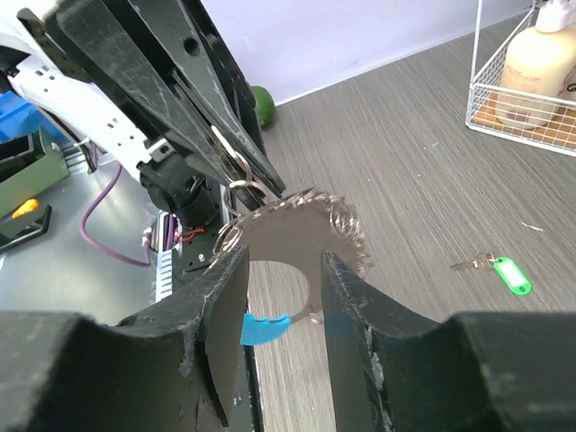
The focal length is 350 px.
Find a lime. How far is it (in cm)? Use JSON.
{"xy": [265, 103], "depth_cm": 65.4}
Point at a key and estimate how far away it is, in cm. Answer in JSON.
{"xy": [482, 261], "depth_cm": 41.7}
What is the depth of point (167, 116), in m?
0.171
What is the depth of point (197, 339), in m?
0.069
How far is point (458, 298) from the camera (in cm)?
40.2
